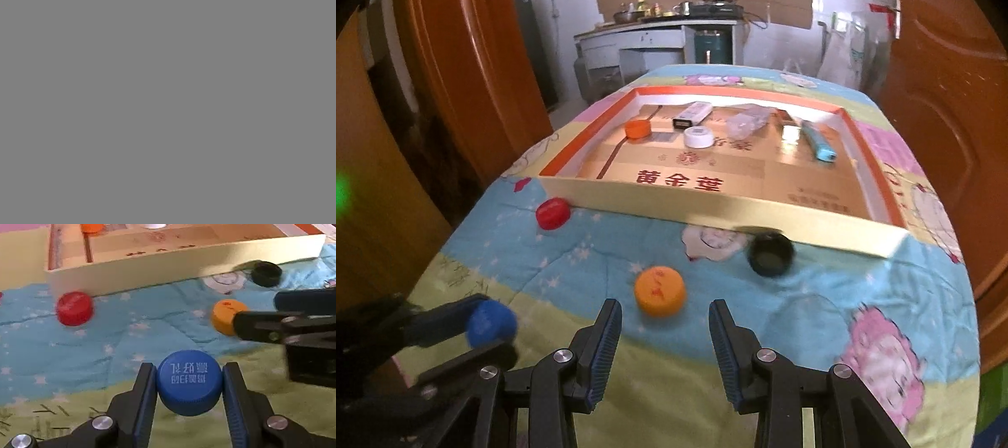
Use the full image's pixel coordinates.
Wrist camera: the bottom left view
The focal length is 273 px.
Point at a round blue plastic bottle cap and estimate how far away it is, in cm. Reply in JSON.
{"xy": [190, 388], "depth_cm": 10.9}
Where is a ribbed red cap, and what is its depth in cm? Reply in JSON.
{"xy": [75, 308], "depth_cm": 19.2}
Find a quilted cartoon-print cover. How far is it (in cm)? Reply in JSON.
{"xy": [25, 345], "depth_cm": 17.0}
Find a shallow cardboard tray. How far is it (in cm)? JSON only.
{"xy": [185, 263], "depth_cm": 23.6}
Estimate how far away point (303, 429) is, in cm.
7.3
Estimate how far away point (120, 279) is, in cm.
22.0
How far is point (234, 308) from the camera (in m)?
0.207
